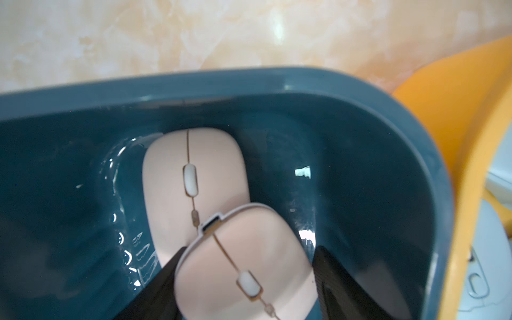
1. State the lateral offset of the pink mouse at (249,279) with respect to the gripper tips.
Left by 0.002 meters.
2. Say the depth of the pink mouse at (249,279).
Approximately 0.077 meters.
